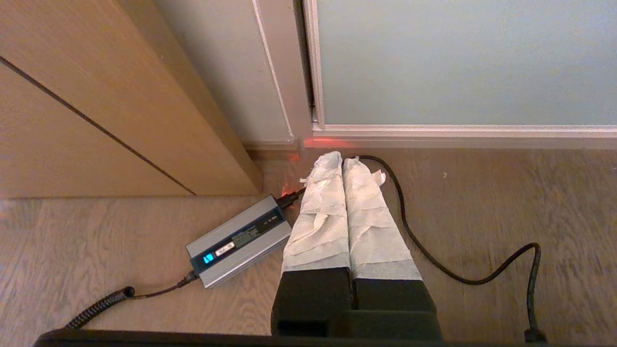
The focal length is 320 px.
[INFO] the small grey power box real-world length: 8.7 inches
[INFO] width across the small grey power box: 4.2 inches
